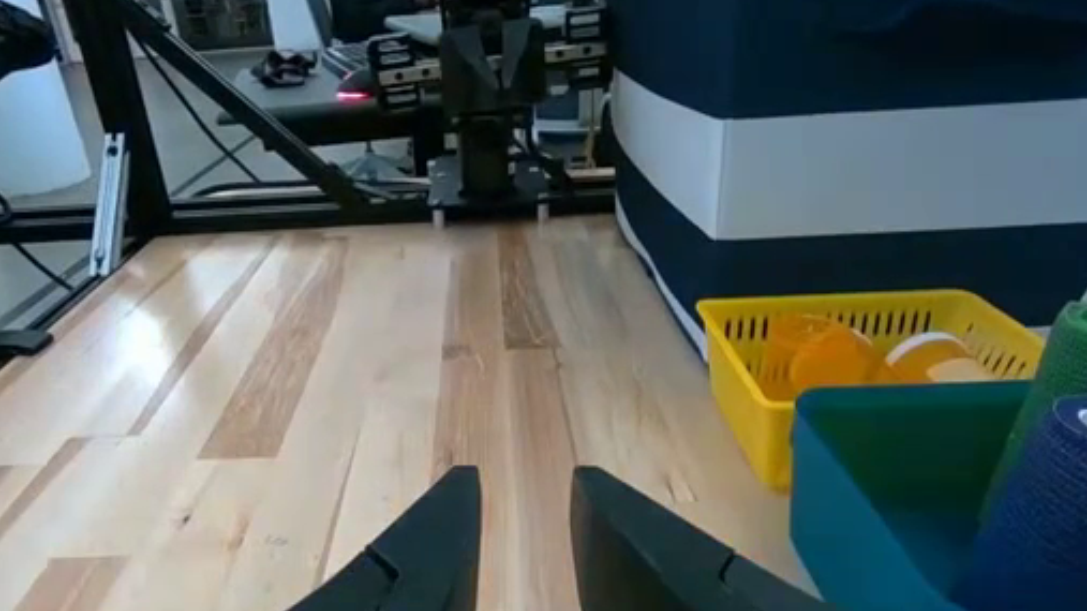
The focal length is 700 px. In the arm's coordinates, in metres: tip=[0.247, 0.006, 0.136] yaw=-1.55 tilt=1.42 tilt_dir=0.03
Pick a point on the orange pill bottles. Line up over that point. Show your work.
Orange pill bottles: pixel (835, 359)
Spot straight below the gripper: below the image
Error right in the image ≈ 0.187 m
Error up in the image ≈ 0.246 m
Image right, in the arm's axes = (cos(yaw), sin(yaw)) = (cos(-1.55), sin(-1.55)) = (0.021, -1.000)
Image up, in the arm's axes = (-sin(yaw), cos(yaw)) = (1.000, 0.021)
Move = error right · image right + error up · image up = 0.187 · (0.021, -1.000) + 0.246 · (1.000, 0.021) = (0.250, -0.182) m
Target = tip + move = (0.247, 0.006) + (0.250, -0.182) = (0.497, -0.176) m
Distance to move = √(0.250² + (-0.182)²) = 0.309 m
Already lined up (within 0.02 m)? 0.309 ≥ 0.02, so no
